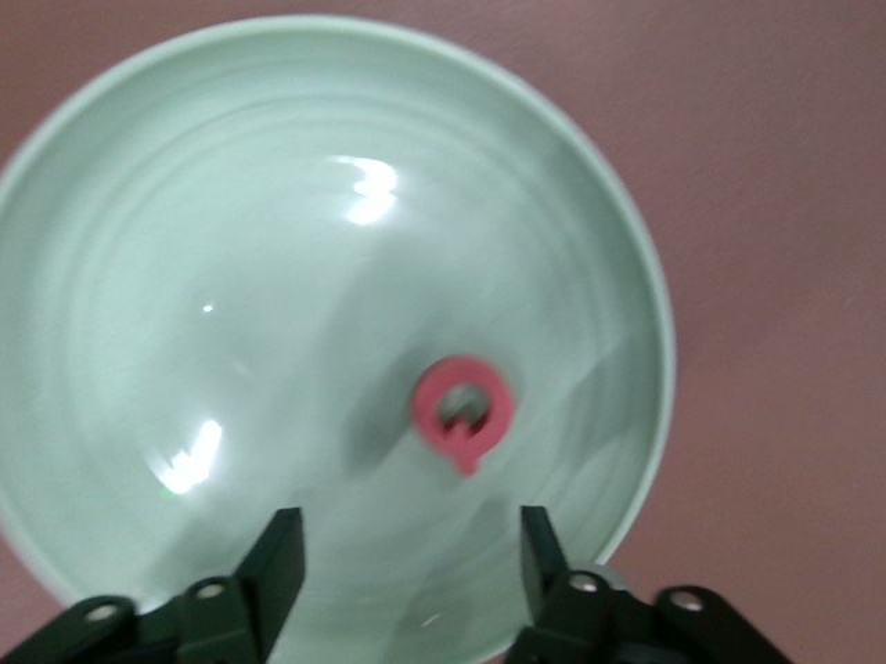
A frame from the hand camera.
Prompt: Tell me whether the mint green plate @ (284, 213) is left or right of the end effector.
A. left B. right
Response: A

Prompt: What's the remaining forward stroke to the mint green plate in inches?
Response: 0.4 in

Prompt: up/down in my cam frame to face the mint green plate
A. up B. down
Response: A

